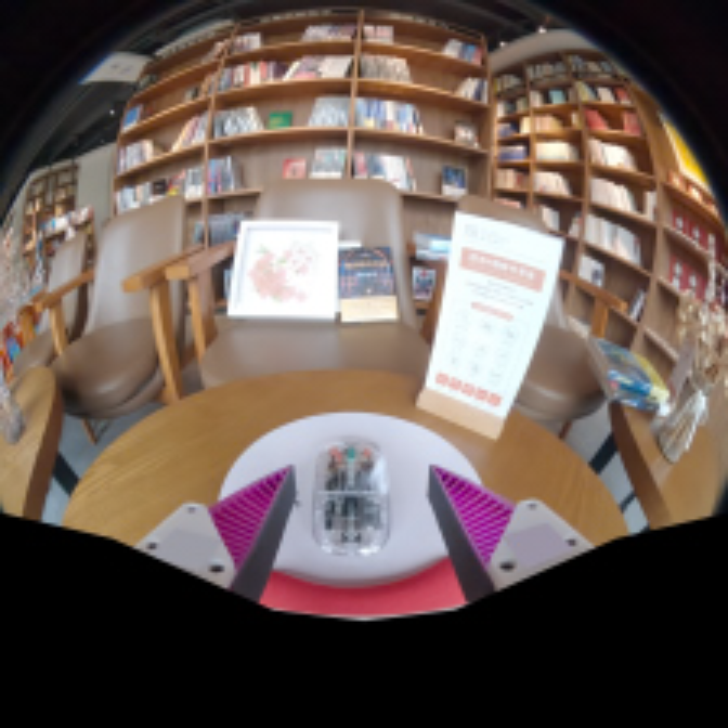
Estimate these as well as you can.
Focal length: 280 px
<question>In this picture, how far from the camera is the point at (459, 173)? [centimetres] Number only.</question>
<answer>152.3</answer>
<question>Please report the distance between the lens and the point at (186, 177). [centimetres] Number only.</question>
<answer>125.1</answer>
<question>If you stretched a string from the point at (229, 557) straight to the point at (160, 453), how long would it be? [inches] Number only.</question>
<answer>9.5</answer>
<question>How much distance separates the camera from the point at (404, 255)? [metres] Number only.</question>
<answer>0.811</answer>
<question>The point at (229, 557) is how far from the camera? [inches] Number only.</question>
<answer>2.6</answer>
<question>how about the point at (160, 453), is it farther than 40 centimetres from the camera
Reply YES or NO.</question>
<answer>NO.</answer>
